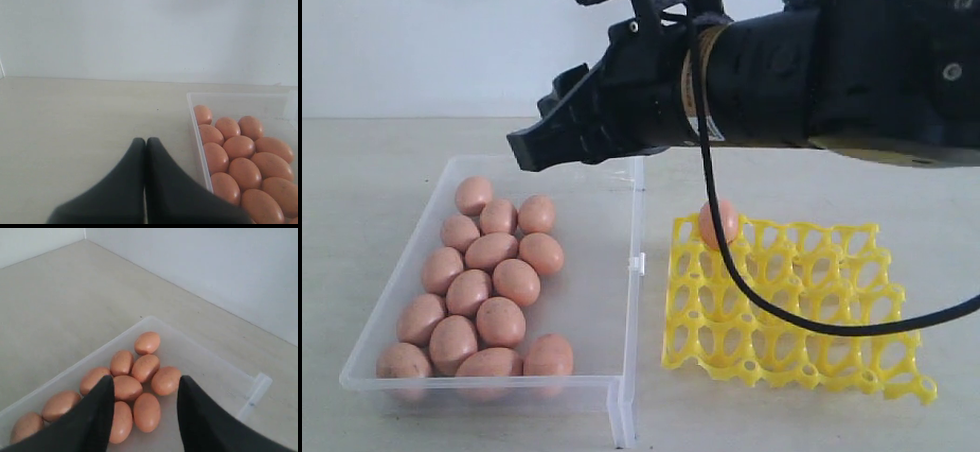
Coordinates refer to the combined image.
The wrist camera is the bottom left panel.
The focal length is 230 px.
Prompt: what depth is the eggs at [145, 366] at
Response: about 39.3 cm

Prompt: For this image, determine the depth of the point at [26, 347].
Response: about 48.5 cm

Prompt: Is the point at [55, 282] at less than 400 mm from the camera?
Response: no

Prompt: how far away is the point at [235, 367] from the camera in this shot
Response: about 45.4 cm

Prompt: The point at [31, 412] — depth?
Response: about 34.0 cm

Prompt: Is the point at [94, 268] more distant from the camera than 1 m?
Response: no

